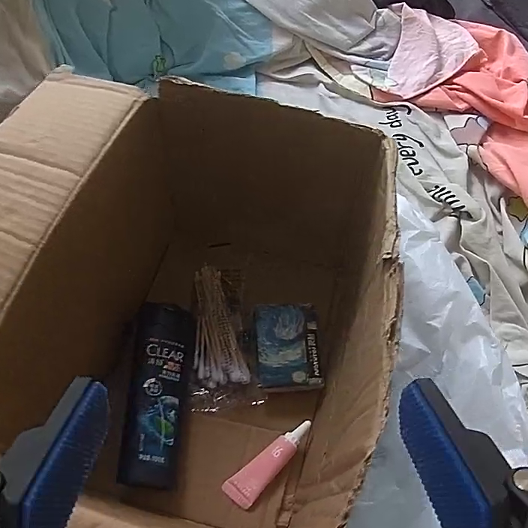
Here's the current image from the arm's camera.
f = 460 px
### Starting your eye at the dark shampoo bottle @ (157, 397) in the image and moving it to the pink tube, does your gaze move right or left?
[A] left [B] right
[B]

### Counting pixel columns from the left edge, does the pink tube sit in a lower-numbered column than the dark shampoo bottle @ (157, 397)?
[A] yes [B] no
[B]

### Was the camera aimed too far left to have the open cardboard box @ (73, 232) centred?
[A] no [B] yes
[A]

